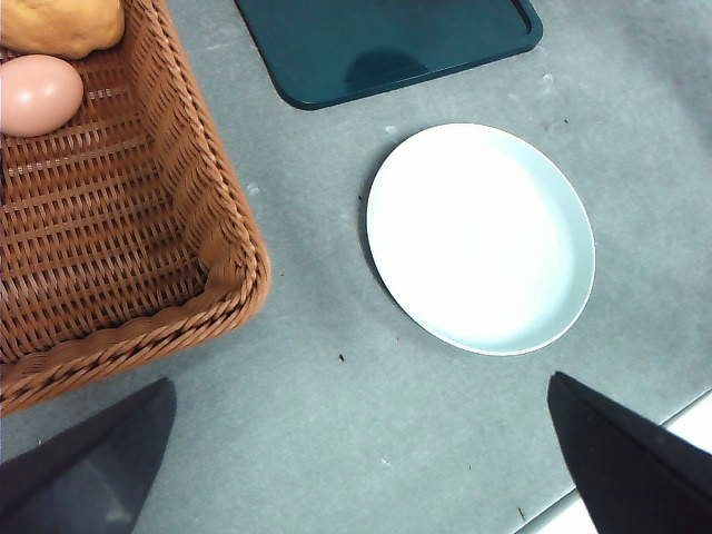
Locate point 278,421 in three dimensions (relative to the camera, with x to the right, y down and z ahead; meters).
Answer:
(-0.054, 0.097, 0.321)

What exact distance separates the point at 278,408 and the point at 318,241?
0.119 metres

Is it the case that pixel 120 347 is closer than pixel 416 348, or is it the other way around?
pixel 120 347

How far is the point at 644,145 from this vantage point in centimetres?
48.0

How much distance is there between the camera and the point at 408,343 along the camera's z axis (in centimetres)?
35.9

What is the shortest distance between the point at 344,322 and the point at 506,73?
28.3cm

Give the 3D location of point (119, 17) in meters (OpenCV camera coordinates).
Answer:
(-0.161, -0.165, 0.335)

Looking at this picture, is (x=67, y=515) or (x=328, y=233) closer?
(x=67, y=515)

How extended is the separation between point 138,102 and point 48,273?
0.131 meters

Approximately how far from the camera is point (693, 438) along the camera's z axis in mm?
391

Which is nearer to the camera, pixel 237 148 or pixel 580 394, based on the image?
pixel 580 394

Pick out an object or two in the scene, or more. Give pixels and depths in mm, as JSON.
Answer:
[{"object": "plate", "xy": [481, 236], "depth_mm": 396}, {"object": "basket", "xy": [124, 223], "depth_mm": 330}]

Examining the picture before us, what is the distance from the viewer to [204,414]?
0.311m

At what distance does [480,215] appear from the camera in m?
0.402

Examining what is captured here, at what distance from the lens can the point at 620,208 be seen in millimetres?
447

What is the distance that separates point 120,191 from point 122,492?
277 mm

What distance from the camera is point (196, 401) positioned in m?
0.312

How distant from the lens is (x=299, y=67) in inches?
15.91
